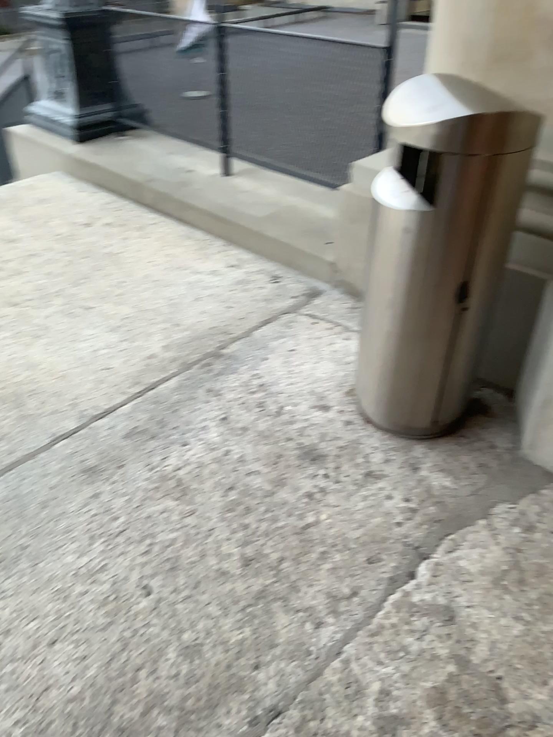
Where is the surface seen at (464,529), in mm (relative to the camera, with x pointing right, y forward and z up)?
(536, 1737, -482)

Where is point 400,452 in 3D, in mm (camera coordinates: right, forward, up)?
(409, 1998, -299)

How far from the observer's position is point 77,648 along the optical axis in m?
1.46

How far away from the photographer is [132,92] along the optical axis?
4098 millimetres

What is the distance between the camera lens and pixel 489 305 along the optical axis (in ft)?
5.98

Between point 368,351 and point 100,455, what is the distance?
0.94m

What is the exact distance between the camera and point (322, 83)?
2.96 m

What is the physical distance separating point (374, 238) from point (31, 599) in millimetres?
1415

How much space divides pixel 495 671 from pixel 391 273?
1.02 metres

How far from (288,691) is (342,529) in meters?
0.48

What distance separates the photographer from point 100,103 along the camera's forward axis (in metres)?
4.20

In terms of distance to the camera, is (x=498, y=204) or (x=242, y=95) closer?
(x=498, y=204)

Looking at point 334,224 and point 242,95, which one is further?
point 242,95

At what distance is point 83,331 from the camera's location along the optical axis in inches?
102

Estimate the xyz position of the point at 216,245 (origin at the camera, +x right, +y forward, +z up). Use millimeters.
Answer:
(-319, 3281, 623)

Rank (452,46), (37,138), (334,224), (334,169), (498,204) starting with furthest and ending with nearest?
(37,138) > (334,169) > (334,224) > (452,46) > (498,204)

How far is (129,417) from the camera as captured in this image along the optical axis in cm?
213

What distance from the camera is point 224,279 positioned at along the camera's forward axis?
2961mm

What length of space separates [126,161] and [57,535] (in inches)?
114

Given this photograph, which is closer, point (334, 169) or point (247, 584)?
point (247, 584)

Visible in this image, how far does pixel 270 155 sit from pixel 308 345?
1.42 meters

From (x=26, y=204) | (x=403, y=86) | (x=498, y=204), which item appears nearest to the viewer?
(x=498, y=204)

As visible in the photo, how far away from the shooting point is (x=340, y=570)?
1.63m
